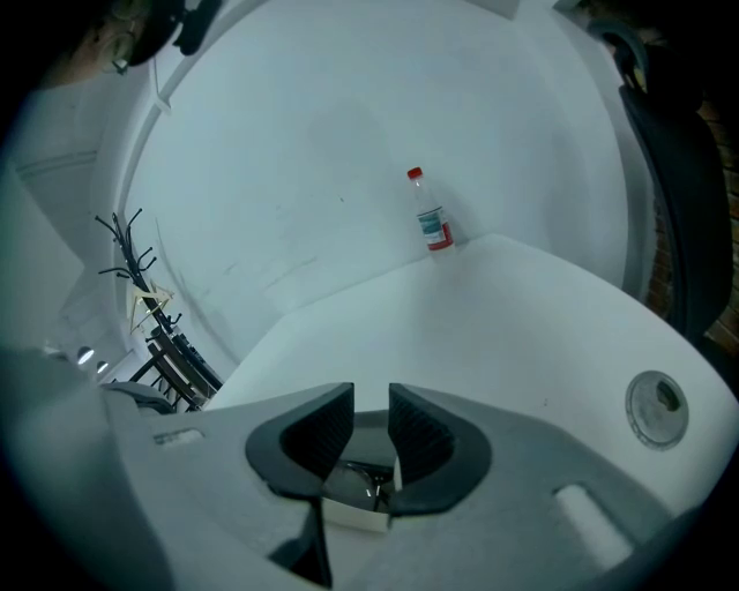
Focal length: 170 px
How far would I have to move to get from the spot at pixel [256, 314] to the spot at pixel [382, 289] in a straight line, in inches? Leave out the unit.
24.9

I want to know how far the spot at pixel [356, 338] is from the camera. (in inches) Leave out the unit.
12.9

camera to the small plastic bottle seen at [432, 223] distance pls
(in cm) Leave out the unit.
37.5

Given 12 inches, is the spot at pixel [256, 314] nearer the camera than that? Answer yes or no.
no

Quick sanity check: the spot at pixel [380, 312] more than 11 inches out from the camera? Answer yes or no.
yes

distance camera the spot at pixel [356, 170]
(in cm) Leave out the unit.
44.3

